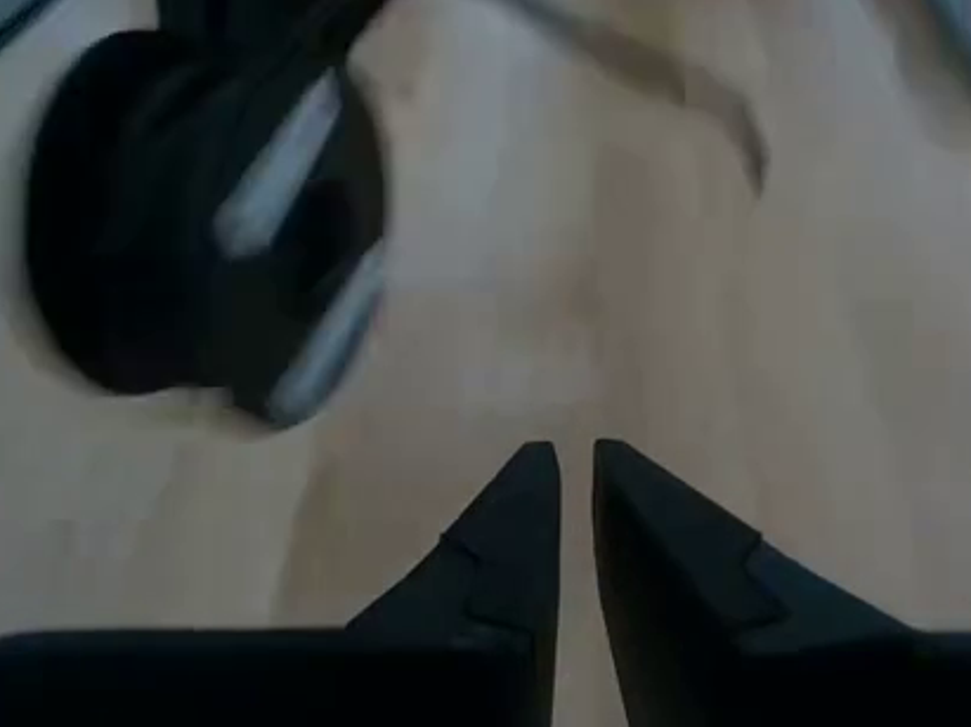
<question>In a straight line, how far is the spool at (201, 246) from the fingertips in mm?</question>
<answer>65</answer>
